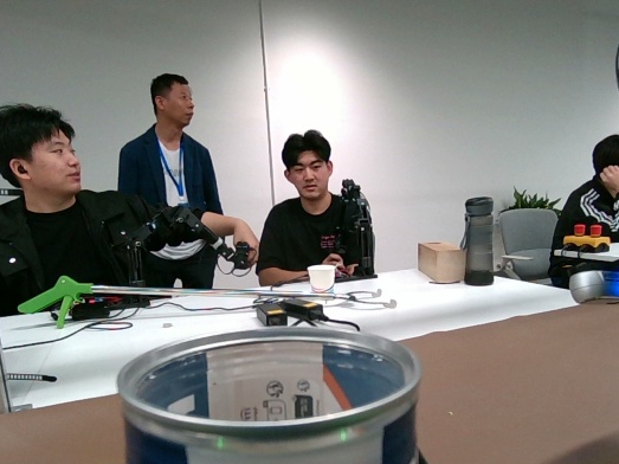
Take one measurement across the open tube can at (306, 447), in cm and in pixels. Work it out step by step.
True span ≈ 6.9 cm
Opposite edges: (126, 447), (417, 447)
Span in the image = 417 − 126 = 291 px
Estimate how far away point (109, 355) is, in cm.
81.1
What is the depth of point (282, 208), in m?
1.823
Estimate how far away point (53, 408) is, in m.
0.565
